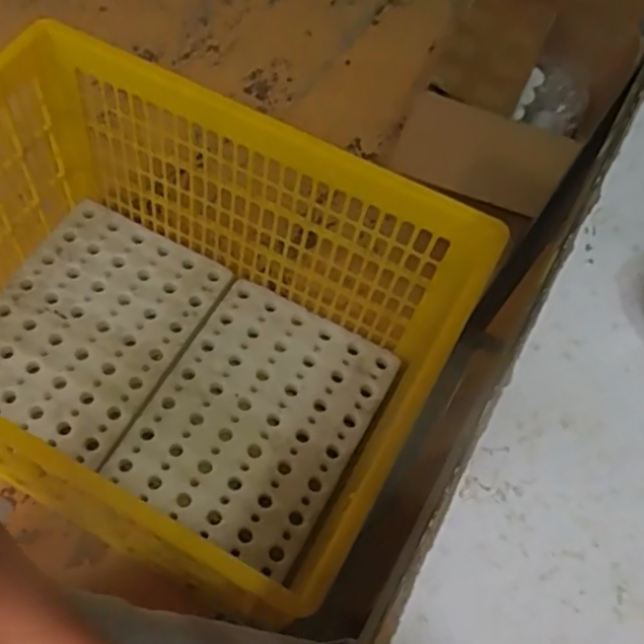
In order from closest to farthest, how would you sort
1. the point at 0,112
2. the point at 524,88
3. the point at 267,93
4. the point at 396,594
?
the point at 396,594 → the point at 0,112 → the point at 524,88 → the point at 267,93

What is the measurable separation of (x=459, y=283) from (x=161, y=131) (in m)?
0.566

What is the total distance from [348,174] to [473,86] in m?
0.503

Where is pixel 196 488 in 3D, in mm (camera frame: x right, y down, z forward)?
(-222, 294, 1135)

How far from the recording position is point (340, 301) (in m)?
1.322

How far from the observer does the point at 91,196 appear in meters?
1.434

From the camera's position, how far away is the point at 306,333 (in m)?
1.326

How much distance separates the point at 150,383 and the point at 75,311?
0.730ft

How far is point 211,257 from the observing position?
1.407 meters

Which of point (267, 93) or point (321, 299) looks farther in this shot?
point (267, 93)

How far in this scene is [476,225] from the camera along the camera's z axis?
3.441ft

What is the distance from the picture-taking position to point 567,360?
20.16 inches

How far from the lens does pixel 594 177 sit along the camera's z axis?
2.035 ft

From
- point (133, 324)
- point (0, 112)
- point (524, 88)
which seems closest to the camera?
point (0, 112)

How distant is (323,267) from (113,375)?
17.57 inches

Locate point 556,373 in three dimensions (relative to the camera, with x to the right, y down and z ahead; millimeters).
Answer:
(166, 39, 505)

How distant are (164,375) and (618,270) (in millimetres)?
868

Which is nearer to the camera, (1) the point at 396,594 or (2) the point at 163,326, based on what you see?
(1) the point at 396,594

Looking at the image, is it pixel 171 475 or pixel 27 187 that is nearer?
pixel 171 475

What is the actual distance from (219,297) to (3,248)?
43.4 centimetres

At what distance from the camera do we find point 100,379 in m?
1.209

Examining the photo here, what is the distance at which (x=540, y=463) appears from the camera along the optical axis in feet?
1.527

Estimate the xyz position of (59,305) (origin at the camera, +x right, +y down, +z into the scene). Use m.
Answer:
(-0.524, -0.035, 1.283)
